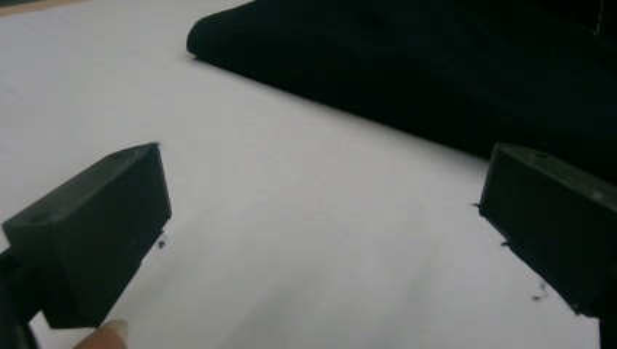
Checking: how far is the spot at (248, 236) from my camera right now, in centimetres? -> 14.5cm
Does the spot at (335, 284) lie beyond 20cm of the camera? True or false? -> False
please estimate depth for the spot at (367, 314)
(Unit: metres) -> 0.124m
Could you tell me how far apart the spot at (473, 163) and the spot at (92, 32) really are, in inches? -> 13.7in
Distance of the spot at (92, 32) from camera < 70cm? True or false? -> True
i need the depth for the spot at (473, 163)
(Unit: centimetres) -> 19.8cm
